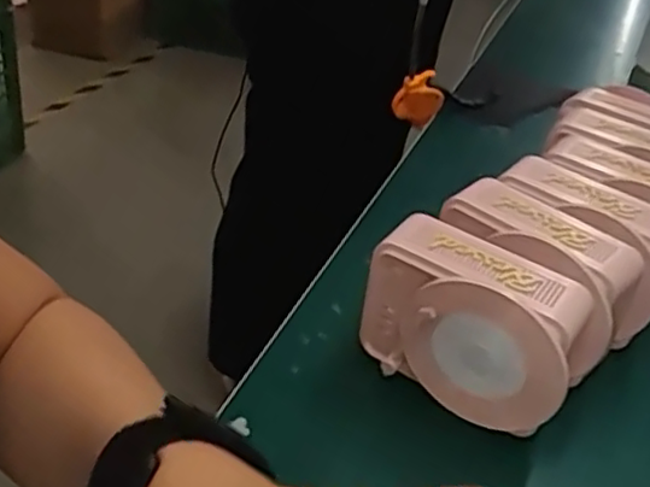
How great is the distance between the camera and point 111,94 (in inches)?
89.30

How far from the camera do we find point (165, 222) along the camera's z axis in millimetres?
2154

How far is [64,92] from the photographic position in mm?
2268

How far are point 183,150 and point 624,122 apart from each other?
5.404 ft

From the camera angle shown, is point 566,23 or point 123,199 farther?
point 123,199

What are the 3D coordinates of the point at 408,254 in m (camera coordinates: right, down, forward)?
(0.050, 0.007, 0.451)

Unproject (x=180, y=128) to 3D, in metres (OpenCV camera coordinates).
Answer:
(-0.421, -0.335, 2.163)

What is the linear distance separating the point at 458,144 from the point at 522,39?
1.468 feet

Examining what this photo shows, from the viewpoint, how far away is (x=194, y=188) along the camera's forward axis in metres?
2.108

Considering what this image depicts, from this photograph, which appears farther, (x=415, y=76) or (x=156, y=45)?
(x=156, y=45)

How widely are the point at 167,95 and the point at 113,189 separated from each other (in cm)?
32.5

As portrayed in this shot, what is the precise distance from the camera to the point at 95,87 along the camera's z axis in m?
2.274

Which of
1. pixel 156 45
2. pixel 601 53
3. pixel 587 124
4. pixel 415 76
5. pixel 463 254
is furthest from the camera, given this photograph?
pixel 156 45

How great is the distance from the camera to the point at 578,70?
1.180 m

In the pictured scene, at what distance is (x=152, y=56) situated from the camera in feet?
7.634

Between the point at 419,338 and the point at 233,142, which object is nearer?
the point at 419,338

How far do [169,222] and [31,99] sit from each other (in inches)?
23.63

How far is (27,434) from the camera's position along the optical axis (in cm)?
29.8

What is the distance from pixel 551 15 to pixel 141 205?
52.64 inches

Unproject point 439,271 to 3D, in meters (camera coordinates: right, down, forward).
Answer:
(0.067, 0.017, 0.443)

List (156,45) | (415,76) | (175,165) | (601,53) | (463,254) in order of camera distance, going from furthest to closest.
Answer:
1. (156,45)
2. (175,165)
3. (601,53)
4. (415,76)
5. (463,254)

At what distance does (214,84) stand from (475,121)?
148.8cm

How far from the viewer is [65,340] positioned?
12.76 inches
